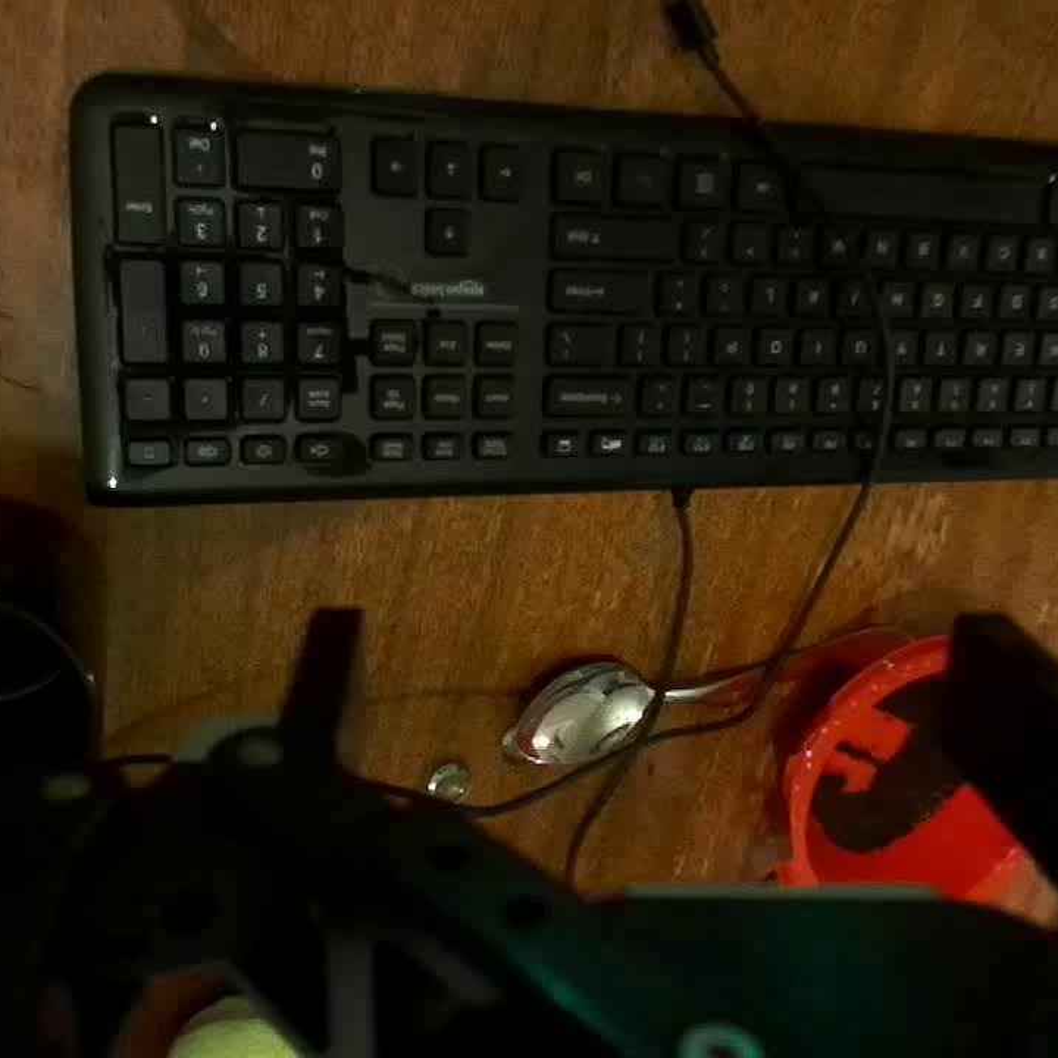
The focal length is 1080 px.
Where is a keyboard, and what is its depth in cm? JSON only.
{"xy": [432, 296], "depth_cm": 37.5}
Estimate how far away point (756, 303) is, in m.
0.41
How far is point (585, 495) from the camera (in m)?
0.44
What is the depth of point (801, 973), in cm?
8.7
